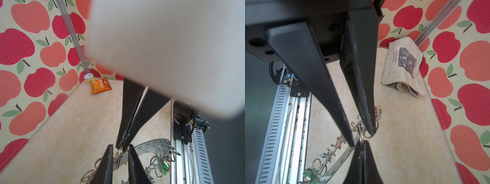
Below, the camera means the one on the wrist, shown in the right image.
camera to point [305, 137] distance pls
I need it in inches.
about 15.4 in

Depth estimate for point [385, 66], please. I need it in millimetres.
about 667 mm

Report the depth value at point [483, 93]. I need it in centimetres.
about 50.6 cm

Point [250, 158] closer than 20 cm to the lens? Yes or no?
no

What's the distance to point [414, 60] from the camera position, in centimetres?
about 71.0 cm

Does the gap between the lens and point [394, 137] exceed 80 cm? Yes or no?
no

